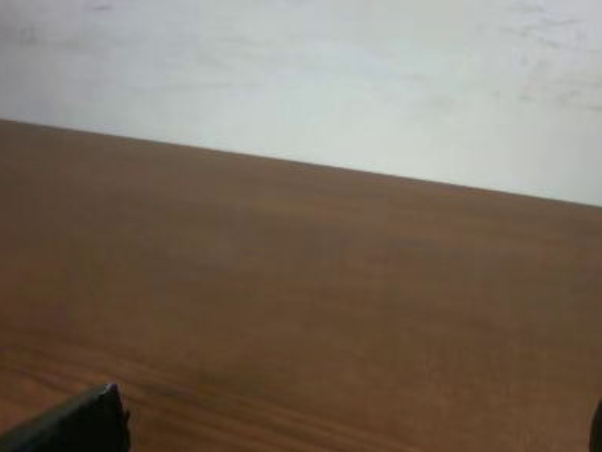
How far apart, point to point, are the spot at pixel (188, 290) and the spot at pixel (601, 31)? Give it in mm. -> 471
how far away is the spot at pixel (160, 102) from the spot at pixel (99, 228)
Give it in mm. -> 252
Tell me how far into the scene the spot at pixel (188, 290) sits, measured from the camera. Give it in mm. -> 426
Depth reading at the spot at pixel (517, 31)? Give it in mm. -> 505
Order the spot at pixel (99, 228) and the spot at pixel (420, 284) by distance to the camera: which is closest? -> spot at pixel (420, 284)
